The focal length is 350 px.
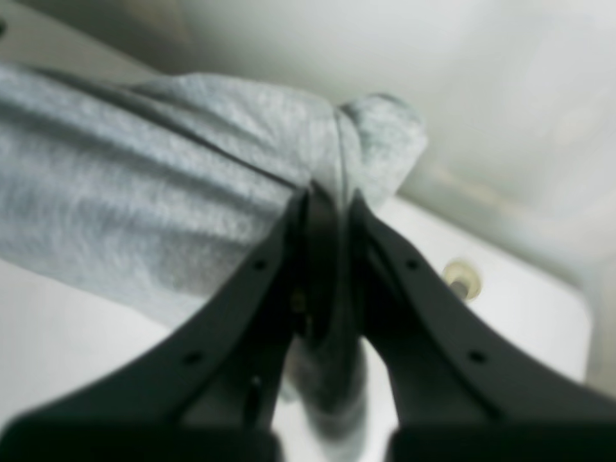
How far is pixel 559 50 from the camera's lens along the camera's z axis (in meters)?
0.38

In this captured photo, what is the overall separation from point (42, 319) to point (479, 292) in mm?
606

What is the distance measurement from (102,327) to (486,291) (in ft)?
1.80

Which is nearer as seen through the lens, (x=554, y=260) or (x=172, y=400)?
(x=172, y=400)

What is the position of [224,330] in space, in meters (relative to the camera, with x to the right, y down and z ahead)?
(-0.015, 0.018, 0.065)

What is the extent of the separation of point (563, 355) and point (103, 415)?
0.64 meters

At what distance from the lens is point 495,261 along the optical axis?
55.6 cm

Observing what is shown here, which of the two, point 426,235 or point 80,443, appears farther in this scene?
point 426,235

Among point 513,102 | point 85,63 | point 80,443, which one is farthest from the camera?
point 85,63

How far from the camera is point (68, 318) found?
475 mm

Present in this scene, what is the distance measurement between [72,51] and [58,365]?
0.51 m

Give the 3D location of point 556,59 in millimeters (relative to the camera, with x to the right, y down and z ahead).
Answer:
(293, -202, 388)

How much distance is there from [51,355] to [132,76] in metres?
0.45

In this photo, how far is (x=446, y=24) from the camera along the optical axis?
41.6 centimetres

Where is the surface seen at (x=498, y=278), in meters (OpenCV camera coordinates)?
(0.310, 0.078, 0.545)

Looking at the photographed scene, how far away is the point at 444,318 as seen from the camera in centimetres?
6.5

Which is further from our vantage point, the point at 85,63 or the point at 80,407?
the point at 85,63

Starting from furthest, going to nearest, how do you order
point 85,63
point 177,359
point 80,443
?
point 85,63 → point 177,359 → point 80,443

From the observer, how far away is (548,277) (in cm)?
55.7

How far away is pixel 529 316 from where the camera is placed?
1.725 feet

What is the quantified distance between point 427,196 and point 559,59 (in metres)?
0.30

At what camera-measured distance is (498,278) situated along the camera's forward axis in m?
0.55

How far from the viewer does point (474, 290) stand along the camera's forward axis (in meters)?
0.53
